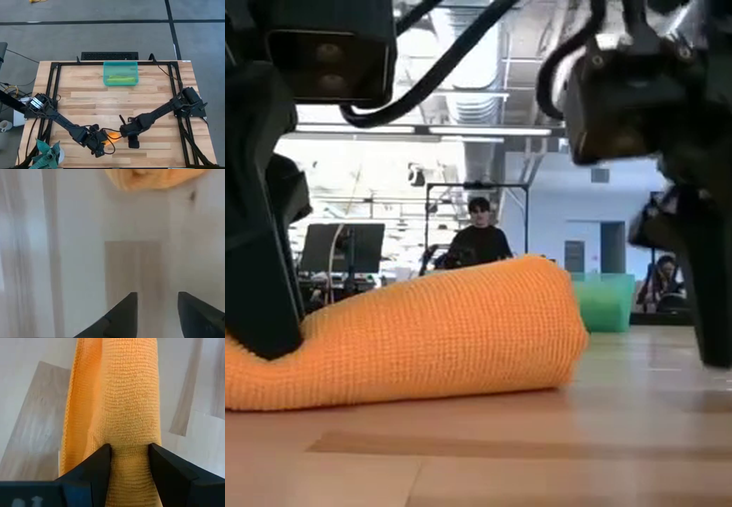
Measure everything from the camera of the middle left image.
Operator: How far is the roll @ (153, 176) from the end effector fingertips? Answer in a sentence.
Robot: I'd put it at 0.072 meters.
